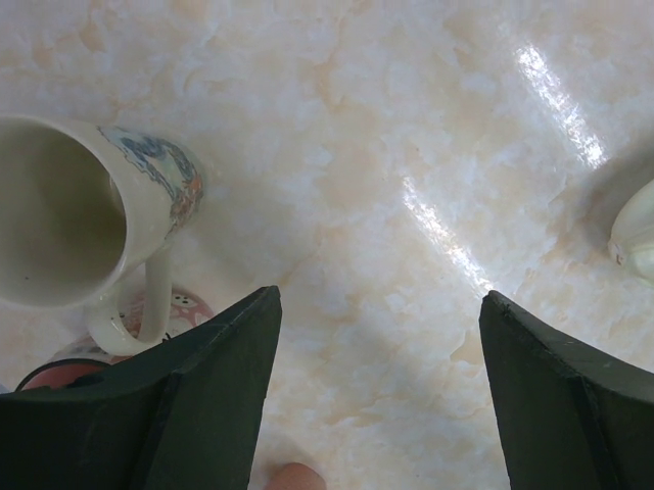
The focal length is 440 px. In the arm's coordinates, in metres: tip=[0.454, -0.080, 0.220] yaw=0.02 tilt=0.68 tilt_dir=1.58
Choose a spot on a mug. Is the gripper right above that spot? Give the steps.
Mug: at (69, 194)
Spot straight below the gripper: (375, 220)
Gap right in the picture: about -0.198 m
Gap up in the picture: about 0.025 m
Picture right, in the arm's axes = (cos(yaw), sin(yaw)) = (cos(0.02), sin(0.02)) = (1.000, 0.020)
Picture up, in the arm's axes = (-sin(yaw), cos(yaw)) = (-0.020, 1.000)
Move = gap right * picture right + gap up * picture up = -0.198 * (1.000, 0.020) + 0.025 * (-0.020, 1.000) = (-0.199, 0.021) m
Goal = tip + move = (0.454, -0.080) + (-0.199, 0.021) = (0.255, -0.059) m
Distance to move = sqrt((-0.199)^2 + 0.021^2) = 0.200 m
Lined up (within 0.02 m)? 0.200 >= 0.02, so no
